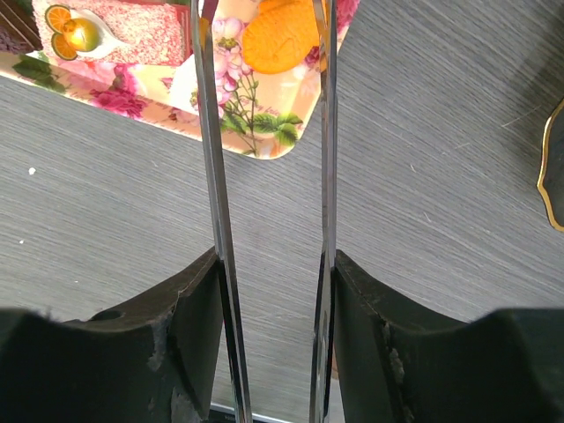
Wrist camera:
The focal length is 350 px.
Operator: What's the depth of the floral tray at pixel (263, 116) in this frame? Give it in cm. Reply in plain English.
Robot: Roughly 22.2 cm.
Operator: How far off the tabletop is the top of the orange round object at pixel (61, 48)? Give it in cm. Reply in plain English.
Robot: It reaches 4.7 cm.
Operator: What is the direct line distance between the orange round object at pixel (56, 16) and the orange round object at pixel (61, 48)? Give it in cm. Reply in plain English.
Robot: Close to 1.3 cm.
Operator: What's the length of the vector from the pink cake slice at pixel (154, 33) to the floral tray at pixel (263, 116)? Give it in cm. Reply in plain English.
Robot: About 8.0 cm apart.
